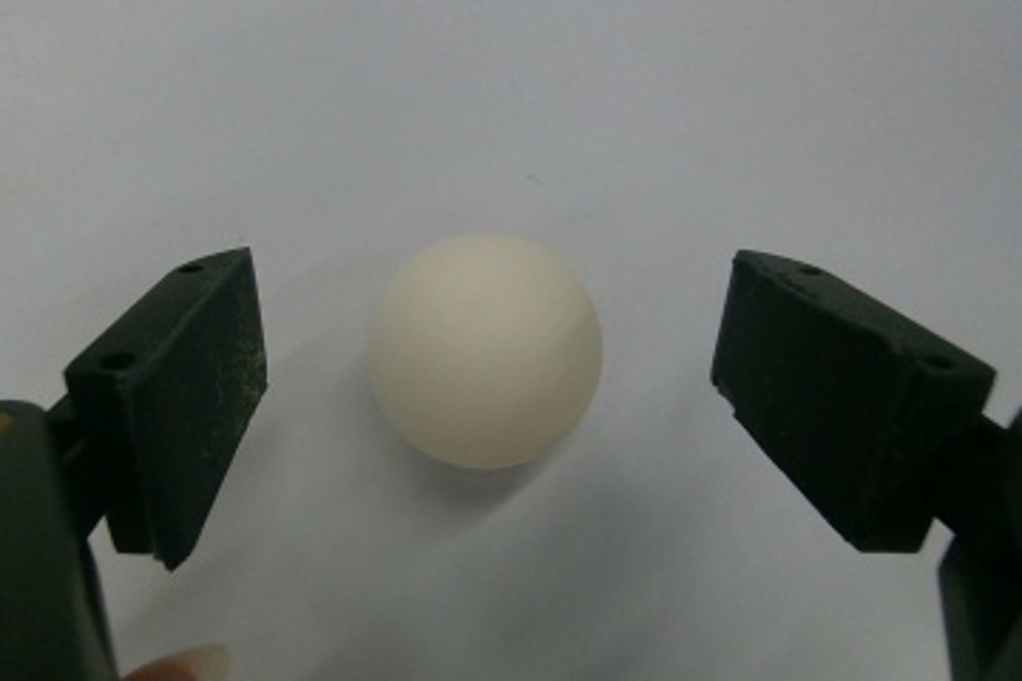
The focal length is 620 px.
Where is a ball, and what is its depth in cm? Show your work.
Location: (484, 350)
Endpoints: (486, 234), (486, 469)
Size in pixels = 469 − 234 = 235 px
Physical size ≈ 3.7 cm
Depth = focal length × physical size / size in pixels = 620 × 3.7 / 235 = 9.8 cm
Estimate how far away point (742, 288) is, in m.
0.094
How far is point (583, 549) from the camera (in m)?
0.118
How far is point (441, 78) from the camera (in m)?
0.144
